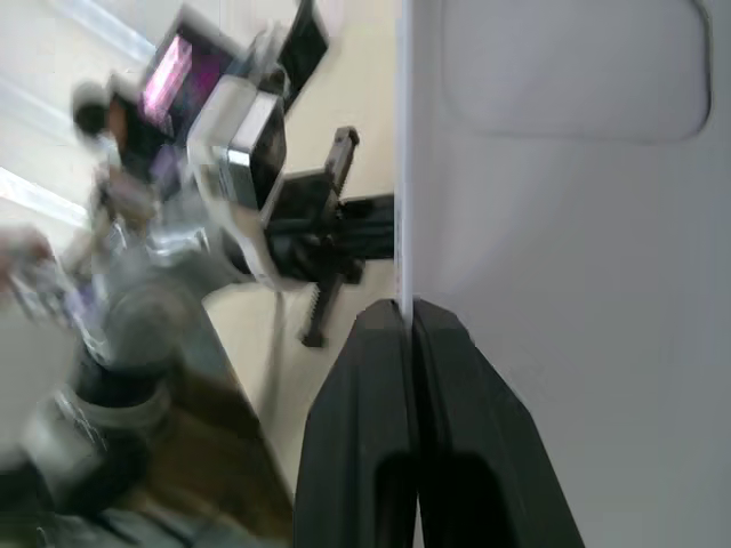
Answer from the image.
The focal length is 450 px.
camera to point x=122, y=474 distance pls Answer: The camera is 30.7 centimeters from point x=122, y=474.
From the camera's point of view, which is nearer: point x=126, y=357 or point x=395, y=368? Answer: Point x=395, y=368, it seems.
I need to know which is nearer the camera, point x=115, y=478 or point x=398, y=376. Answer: Should be point x=398, y=376.
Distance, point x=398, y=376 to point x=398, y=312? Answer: Approximately 1.9 centimeters.
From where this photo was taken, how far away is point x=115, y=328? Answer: Around 25.8 centimeters.
